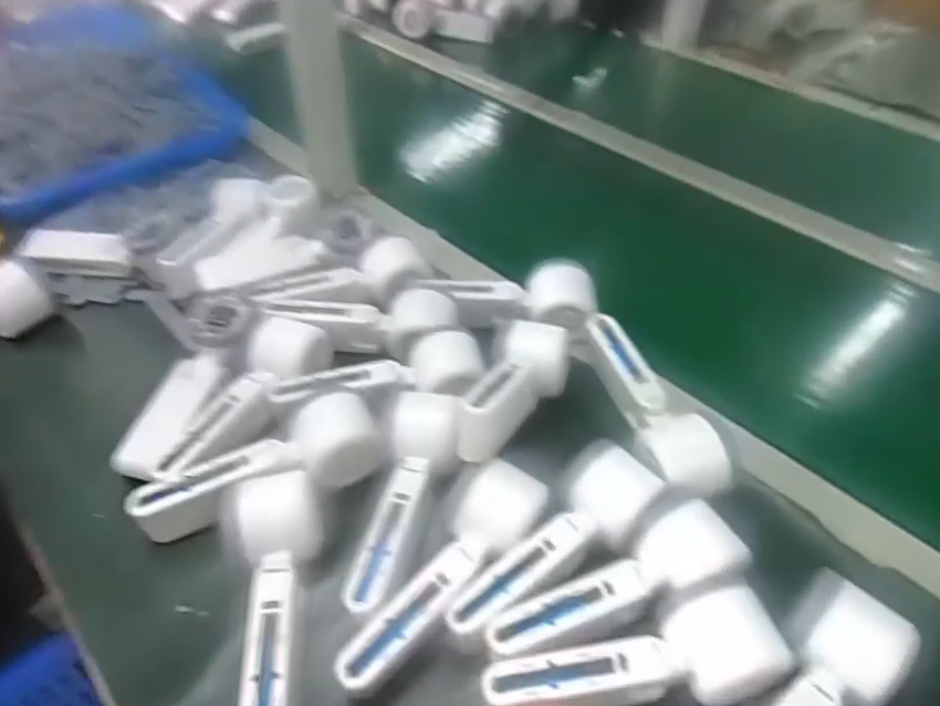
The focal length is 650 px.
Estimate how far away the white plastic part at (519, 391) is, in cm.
48.0
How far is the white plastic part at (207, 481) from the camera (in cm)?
45.9
